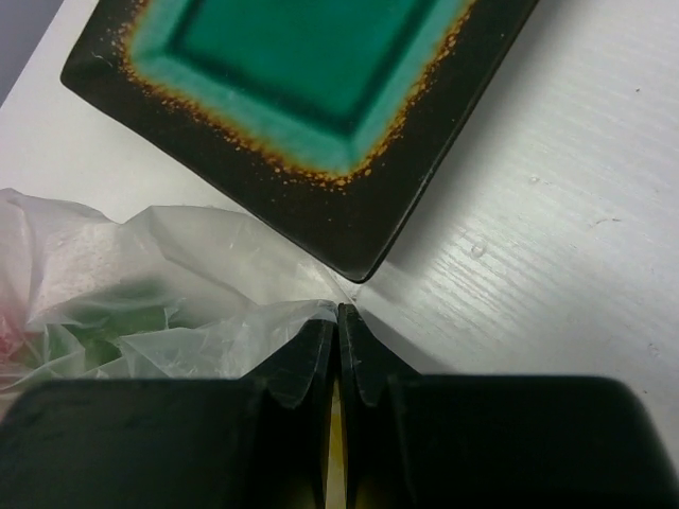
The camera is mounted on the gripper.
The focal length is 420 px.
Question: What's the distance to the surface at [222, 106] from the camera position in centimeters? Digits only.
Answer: 17.4

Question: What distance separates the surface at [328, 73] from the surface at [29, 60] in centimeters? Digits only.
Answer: 24.6

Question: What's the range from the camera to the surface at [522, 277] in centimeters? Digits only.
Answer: 13.1

